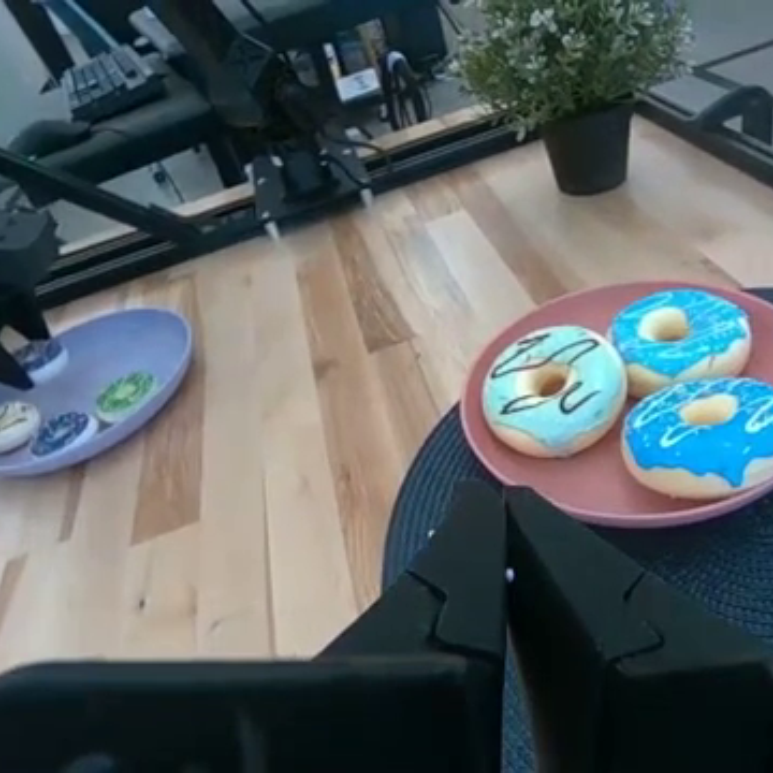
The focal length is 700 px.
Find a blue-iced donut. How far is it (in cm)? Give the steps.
Pixel: (681, 331)
Opposite edges: (618, 352), (748, 321)
Size in the image = sqrt((748 - 618)^2 + (352 - 321)^2) = 134 px
True size: about 7.3 cm
Depth = focal length * true size / size in the image = 700 * 7.3 / 134 = 38.1 cm
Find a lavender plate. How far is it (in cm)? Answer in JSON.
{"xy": [138, 340], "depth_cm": 59.9}
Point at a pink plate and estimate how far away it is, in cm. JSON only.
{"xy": [587, 482], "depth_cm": 36.1}
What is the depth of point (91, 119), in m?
1.073
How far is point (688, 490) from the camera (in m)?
0.316
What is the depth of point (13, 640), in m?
0.388
